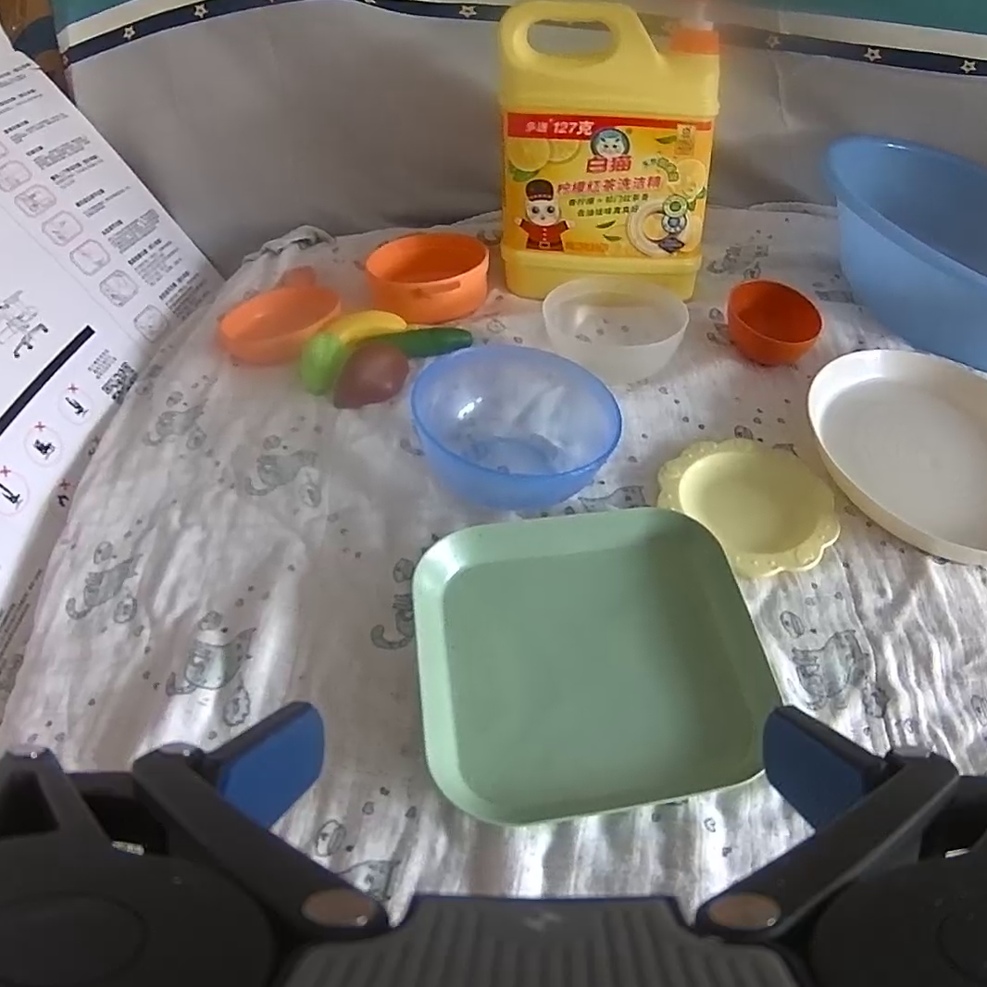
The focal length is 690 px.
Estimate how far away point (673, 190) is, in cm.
42.4
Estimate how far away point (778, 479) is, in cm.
36.4
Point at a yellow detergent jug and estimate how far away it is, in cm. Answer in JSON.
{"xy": [607, 138], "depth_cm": 39.9}
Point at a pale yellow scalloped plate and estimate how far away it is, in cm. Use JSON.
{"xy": [756, 497], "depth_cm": 35.6}
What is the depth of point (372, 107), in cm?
52.4
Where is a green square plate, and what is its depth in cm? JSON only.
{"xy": [592, 656], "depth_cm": 29.1}
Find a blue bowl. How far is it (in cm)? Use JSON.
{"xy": [942, 293], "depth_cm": 40.0}
